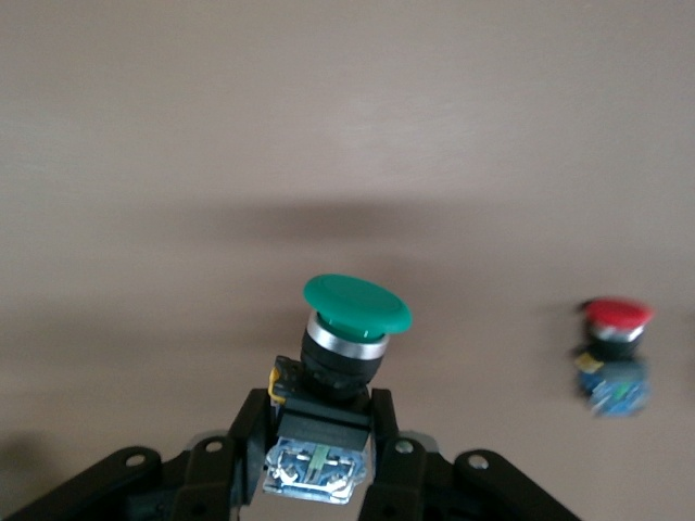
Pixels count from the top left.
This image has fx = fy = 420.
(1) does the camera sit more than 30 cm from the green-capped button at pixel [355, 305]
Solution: nope
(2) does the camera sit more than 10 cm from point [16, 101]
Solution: yep
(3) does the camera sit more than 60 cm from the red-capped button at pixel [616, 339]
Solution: nope
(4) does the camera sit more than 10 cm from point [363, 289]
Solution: yep
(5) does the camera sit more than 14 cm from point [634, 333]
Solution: yep
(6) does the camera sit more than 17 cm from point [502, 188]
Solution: yep
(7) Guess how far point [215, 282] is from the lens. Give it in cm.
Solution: around 32.5 cm
